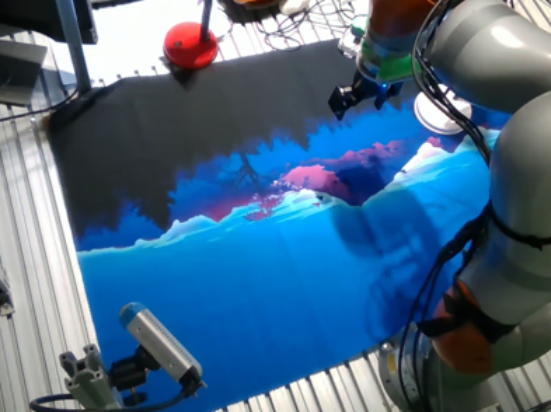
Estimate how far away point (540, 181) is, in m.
0.712
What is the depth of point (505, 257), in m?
0.860
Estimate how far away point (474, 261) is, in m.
0.932
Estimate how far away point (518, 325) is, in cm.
90.4
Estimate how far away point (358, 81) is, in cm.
121.9
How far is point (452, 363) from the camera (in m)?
0.968
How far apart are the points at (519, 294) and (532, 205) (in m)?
0.189
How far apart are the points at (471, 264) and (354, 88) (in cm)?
44.9
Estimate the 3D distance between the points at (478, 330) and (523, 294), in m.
0.090
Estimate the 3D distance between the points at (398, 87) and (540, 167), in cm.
60.4
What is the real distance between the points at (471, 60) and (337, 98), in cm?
43.2
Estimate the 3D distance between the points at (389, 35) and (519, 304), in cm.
47.2
